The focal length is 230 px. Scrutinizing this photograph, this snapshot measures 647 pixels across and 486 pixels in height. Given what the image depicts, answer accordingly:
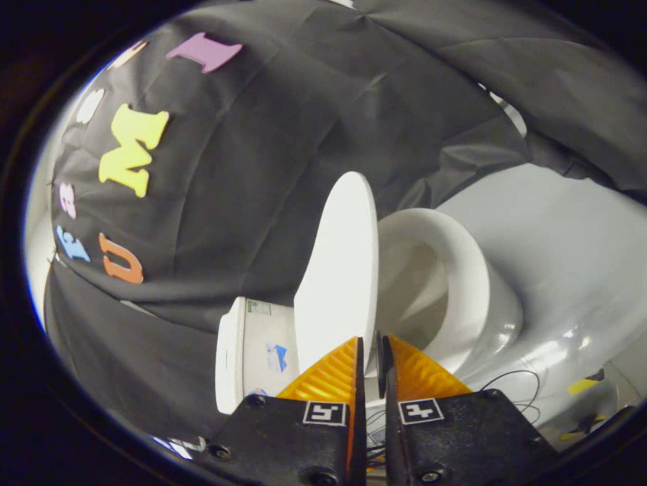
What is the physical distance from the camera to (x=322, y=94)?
2.106 feet

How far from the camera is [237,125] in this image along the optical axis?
67.7 cm

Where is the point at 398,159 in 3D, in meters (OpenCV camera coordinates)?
(0.282, -0.381, 0.832)

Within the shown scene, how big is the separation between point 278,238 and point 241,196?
0.279 meters

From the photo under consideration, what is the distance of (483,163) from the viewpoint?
0.676 metres

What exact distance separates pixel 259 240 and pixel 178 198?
43.8cm

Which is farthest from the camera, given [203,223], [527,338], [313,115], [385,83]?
[203,223]

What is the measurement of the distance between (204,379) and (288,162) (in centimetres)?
138.8

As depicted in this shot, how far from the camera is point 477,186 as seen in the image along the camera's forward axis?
2.409ft

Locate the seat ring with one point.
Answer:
(459, 271)

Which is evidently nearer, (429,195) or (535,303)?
(535,303)

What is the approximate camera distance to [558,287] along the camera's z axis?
0.324 m

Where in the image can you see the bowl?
(412, 286)

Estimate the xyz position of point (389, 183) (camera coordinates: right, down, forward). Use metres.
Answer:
(0.267, -0.288, 0.908)

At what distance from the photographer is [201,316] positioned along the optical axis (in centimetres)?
126.8

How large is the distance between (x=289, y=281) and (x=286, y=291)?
92mm

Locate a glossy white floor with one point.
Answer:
(588, 271)

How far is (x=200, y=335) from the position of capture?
1.205 m

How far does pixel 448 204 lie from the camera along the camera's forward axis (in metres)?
0.838

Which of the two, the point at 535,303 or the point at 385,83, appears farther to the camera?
the point at 385,83

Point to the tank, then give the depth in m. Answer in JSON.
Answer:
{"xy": [251, 350], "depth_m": 0.450}
